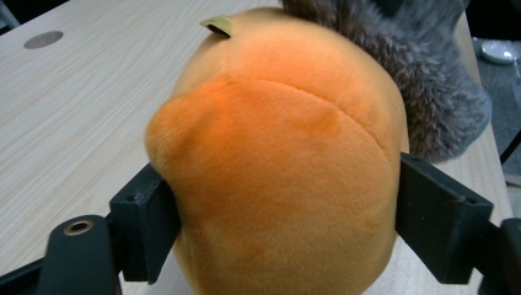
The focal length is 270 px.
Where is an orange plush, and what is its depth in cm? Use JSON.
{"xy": [277, 140], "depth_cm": 6.3}
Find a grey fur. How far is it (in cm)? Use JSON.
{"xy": [407, 41], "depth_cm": 10.6}
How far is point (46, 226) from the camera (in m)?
0.175
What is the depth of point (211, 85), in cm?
6.5
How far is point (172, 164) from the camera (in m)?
0.066
